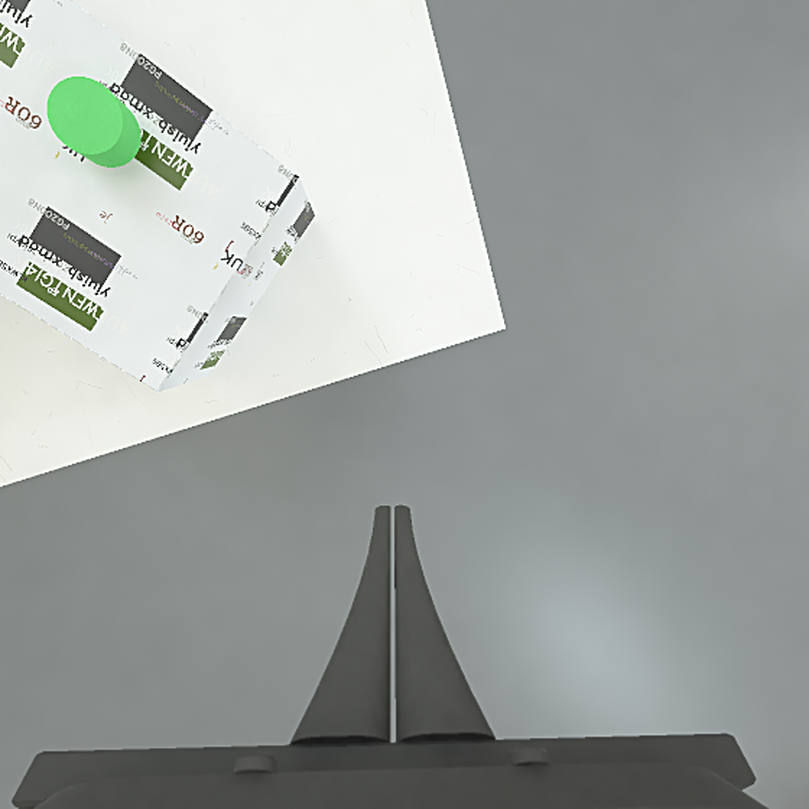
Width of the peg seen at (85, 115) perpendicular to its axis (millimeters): 19
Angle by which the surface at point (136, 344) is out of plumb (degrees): 90
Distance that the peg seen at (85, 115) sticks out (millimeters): 10
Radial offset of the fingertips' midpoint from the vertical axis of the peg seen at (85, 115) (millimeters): 128
